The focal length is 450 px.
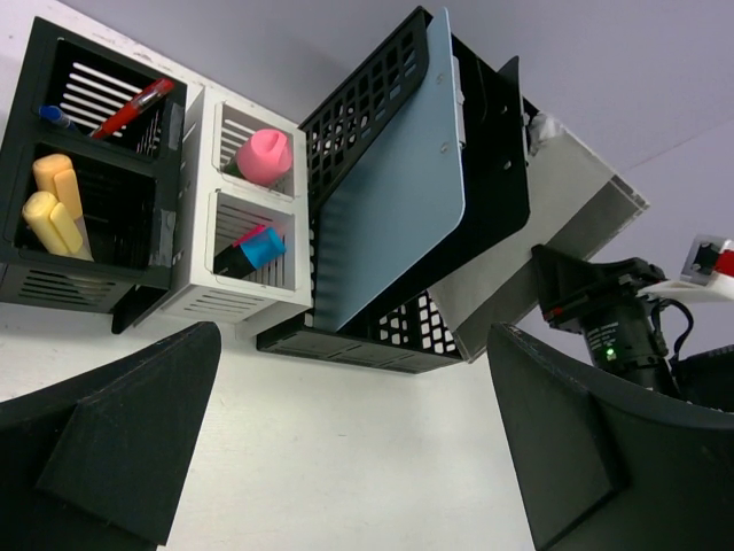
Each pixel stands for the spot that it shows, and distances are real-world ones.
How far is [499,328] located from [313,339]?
32.8 cm

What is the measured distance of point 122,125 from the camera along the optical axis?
13.98 inches

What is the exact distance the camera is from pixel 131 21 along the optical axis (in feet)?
1.601

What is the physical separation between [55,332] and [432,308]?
44.2 cm

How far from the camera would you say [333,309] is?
443 mm

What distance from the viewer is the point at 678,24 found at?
0.528 metres

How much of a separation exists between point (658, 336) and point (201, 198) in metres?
0.390

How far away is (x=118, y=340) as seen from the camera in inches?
15.49

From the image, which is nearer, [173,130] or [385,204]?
[173,130]

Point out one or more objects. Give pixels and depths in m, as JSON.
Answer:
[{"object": "red pen", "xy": [132, 109], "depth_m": 0.351}, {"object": "black organizer", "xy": [92, 195], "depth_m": 0.340}, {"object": "white organizer", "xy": [247, 218], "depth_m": 0.405}, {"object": "light blue board", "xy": [396, 195], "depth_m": 0.383}]

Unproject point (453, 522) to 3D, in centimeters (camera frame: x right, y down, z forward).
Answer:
(11.0, 31.7, 58.5)

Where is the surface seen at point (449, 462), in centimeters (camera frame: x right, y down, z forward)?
(10.9, 25.0, 61.9)

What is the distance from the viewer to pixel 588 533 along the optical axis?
84 millimetres

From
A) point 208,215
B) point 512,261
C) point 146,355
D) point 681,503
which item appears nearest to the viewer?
point 681,503

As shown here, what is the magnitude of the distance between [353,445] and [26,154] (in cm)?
41.4

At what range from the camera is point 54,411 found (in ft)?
0.246

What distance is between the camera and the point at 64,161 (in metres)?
0.288

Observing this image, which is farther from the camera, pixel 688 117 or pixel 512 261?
pixel 688 117
